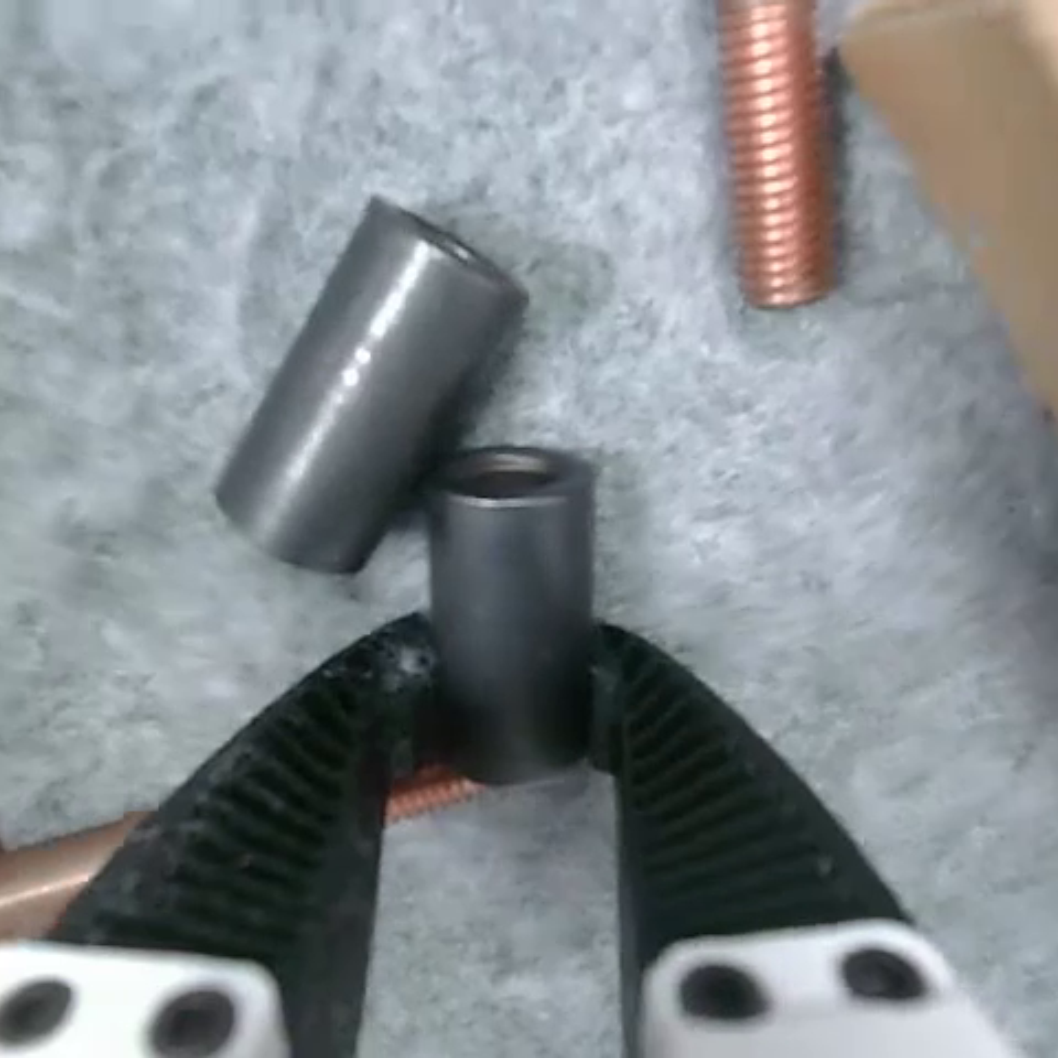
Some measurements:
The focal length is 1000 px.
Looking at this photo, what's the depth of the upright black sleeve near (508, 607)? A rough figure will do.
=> around 4in
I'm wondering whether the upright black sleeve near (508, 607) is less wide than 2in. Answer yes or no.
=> yes
